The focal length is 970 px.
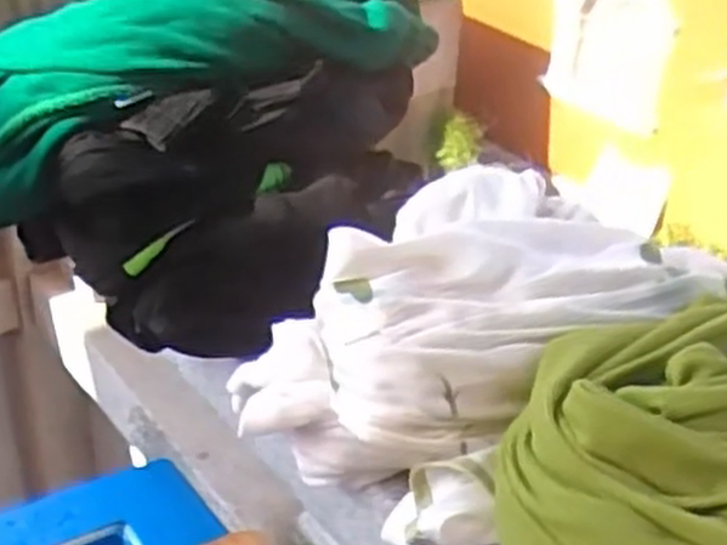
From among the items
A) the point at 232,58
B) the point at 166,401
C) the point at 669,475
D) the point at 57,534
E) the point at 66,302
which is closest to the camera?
the point at 669,475

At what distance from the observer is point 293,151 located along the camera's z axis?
0.540m

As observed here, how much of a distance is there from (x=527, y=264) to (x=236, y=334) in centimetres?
16.4

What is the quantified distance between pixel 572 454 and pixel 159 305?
0.249m

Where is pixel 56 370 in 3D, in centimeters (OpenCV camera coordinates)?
(-31.6, 10.0, 95.9)

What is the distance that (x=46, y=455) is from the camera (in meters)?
1.000

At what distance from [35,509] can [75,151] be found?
0.984 ft

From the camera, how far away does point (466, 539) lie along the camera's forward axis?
376 mm

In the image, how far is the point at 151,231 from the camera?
0.486 meters

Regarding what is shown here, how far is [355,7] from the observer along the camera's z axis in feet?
1.861

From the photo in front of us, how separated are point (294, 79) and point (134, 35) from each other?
0.087 m

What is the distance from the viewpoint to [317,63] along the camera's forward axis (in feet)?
1.710

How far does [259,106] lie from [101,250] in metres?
0.112

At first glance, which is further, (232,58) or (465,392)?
(232,58)

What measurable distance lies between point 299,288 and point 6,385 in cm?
57.8

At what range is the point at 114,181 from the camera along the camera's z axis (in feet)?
1.534

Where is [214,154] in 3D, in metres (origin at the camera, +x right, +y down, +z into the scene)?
(-0.078, -0.061, 0.498)

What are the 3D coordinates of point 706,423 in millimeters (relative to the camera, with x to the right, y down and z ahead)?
(117, 53, 352)

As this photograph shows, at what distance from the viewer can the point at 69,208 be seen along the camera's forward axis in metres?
0.477

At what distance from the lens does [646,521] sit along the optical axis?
318 mm

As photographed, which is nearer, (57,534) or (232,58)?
(232,58)

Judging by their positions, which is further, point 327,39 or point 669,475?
point 327,39

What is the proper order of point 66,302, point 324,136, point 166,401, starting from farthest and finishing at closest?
1. point 66,302
2. point 166,401
3. point 324,136
